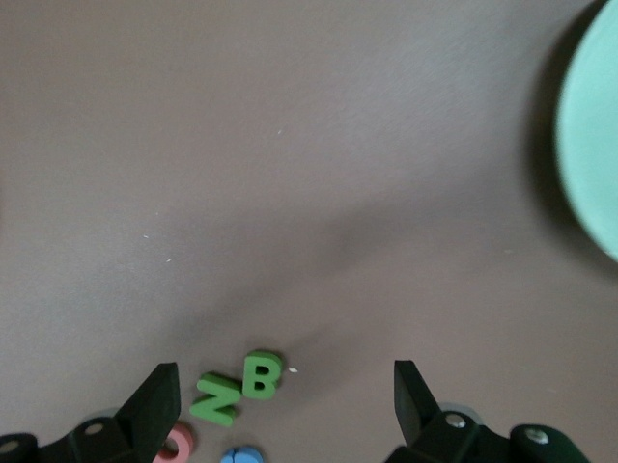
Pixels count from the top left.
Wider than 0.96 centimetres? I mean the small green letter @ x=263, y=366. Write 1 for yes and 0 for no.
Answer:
1
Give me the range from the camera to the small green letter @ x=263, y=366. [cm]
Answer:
24.6 centimetres.
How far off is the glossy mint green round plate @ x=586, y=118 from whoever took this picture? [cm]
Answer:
21.6 centimetres.
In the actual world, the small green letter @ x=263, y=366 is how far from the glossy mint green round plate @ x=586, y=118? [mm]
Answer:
249 millimetres.
